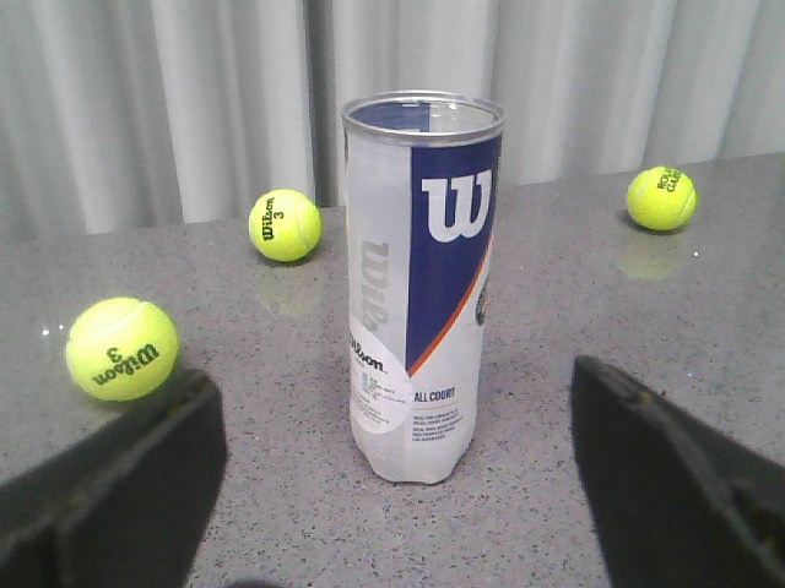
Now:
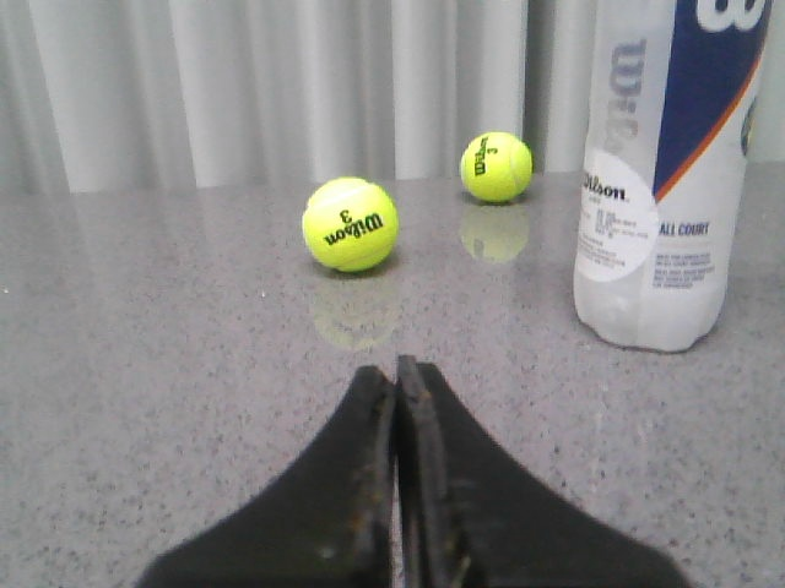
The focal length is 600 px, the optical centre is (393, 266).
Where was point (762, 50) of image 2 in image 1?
[486, 250]
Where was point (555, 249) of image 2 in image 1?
[342, 335]
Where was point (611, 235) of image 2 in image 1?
[375, 397]
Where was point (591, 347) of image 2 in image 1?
[367, 486]
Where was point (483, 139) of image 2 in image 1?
[269, 199]
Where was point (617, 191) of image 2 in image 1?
[376, 363]
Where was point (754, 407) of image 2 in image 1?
[496, 549]
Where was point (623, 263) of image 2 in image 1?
[387, 421]
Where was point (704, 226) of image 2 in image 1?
[451, 390]
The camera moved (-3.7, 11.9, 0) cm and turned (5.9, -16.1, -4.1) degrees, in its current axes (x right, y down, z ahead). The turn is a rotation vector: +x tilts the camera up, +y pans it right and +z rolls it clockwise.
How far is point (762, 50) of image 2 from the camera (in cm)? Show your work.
Same point in image 1: (486, 250)
Lens distortion: small
Corrected for the turn = (486, 250) rotated by (-5.9, 16.1, 4.1) degrees = (671, 327)
Parallax in y = 327 − 50 = 277 px
Pixels from centre = 327 − 266 = 61 px
Depth = (focal length × move down − pixels from centre × move ahead) ÷ parallax = (600 × 11.9 − 61 × 0) ÷ 277 = (7140 − 0) ÷ 277 = 7140 ÷ 277 = 25.8 cm
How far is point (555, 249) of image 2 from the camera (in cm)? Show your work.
Same point in image 1: (342, 335)
Lens distortion: small
Corrected for the turn = (342, 335) rotated by (-5.9, 16.1, 4.1) degrees = (506, 403)
Parallax in y = 403 − 249 = 154 px
Pixels from centre = 403 − 266 = 137 px
Depth = (focal length × move down − pixels from centre × move ahead) ÷ parallax = (600 × 11.9 − 137 × 0) ÷ 154 = (7140 − 0) ÷ 154 = 7140 ÷ 154 = 46.4 cm
